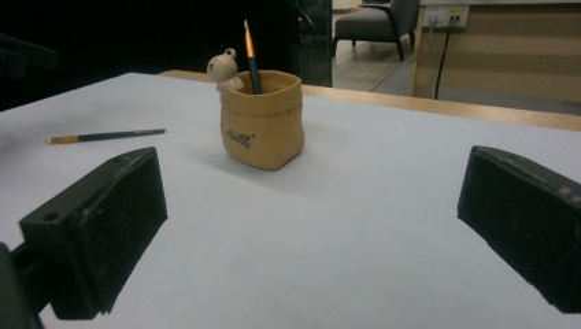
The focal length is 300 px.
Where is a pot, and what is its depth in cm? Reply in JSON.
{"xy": [263, 119], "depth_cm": 26.0}
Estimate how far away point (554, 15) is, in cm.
110.3
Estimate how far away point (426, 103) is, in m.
0.449
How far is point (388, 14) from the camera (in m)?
3.001
